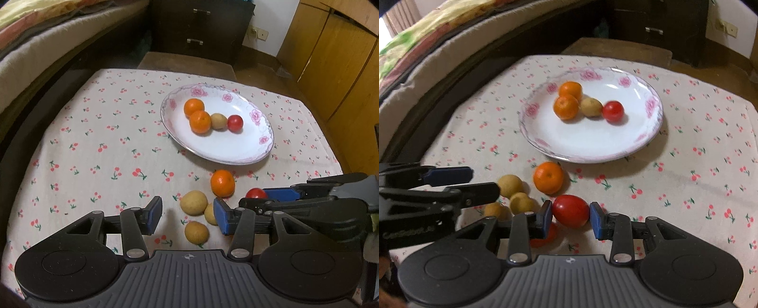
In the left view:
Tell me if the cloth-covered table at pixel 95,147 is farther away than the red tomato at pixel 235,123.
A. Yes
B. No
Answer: B
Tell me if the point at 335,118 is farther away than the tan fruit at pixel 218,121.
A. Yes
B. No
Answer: A
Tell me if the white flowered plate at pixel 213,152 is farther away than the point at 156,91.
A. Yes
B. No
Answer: B
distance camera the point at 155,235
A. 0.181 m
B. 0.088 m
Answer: A
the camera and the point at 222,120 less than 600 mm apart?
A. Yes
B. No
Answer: A
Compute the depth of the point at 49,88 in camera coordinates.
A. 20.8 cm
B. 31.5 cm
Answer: A
